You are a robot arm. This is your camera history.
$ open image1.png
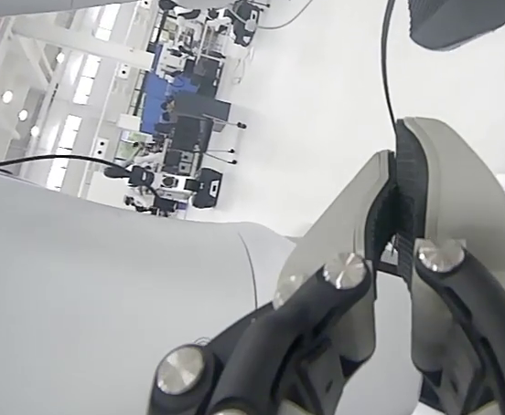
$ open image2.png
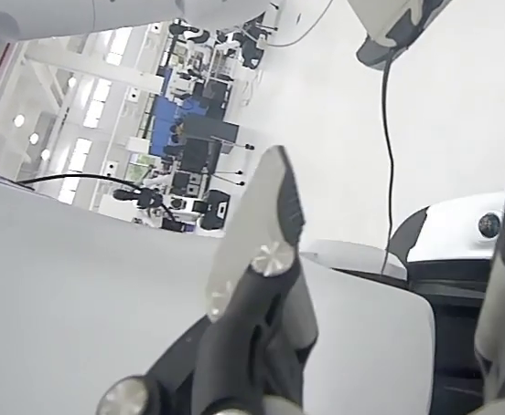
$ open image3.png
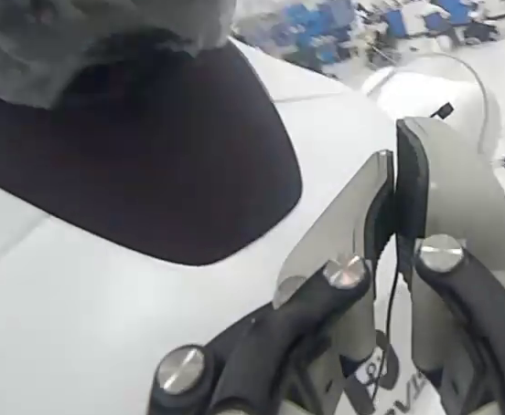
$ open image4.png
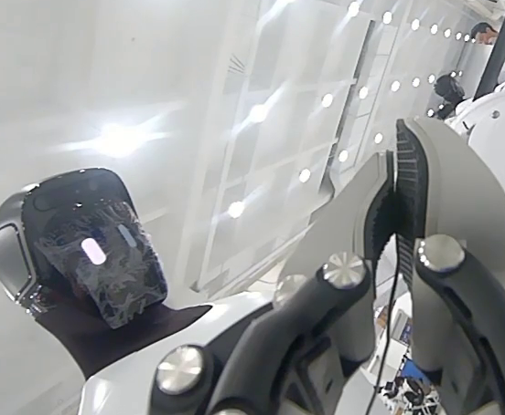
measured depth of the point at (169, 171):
16.0 feet
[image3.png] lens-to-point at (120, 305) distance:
0.6 feet
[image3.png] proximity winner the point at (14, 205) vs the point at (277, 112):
the point at (14, 205)
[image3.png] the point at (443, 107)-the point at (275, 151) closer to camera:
the point at (275, 151)
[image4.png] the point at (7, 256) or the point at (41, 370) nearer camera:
the point at (7, 256)
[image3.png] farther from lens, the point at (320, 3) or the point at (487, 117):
the point at (320, 3)
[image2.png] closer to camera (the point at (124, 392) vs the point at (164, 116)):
the point at (124, 392)
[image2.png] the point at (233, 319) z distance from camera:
0.3 feet
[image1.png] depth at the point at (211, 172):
15.4 feet
